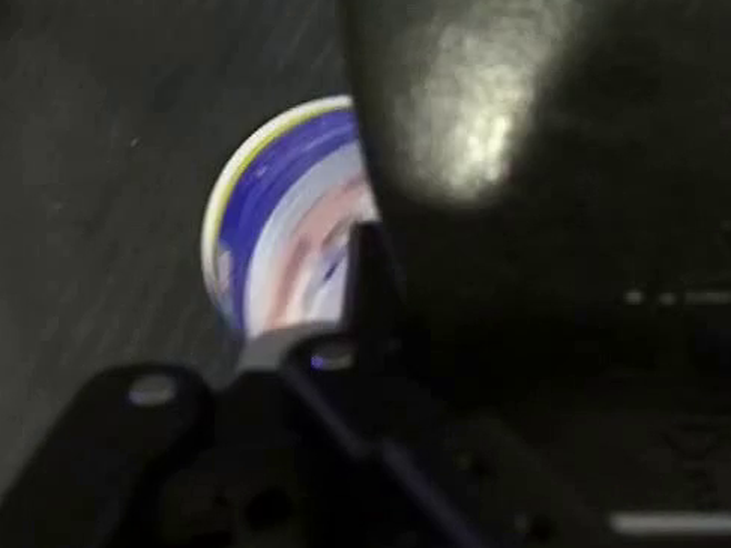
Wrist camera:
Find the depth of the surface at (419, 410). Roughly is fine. roughly 4 inches
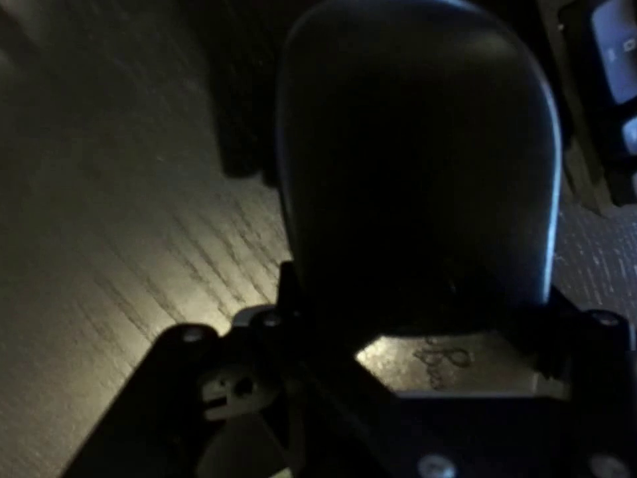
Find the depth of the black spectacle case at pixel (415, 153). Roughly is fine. roughly 5 inches
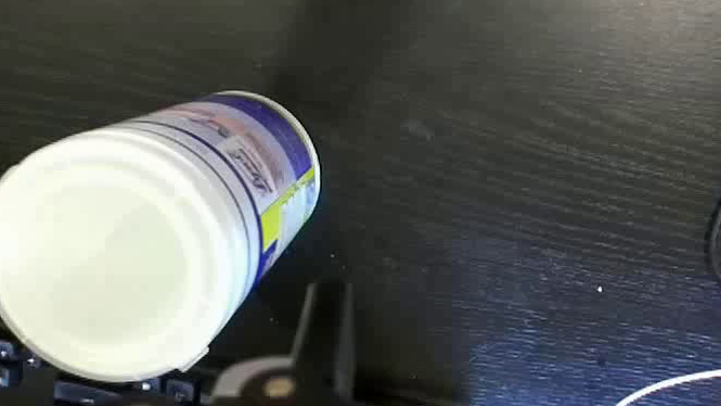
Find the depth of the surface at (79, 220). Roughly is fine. roughly 13 inches
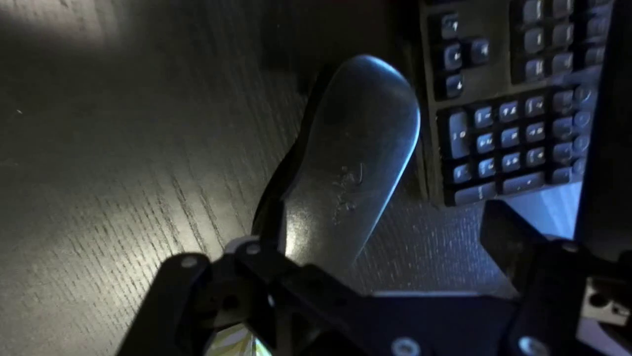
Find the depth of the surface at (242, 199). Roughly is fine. roughly 10 inches
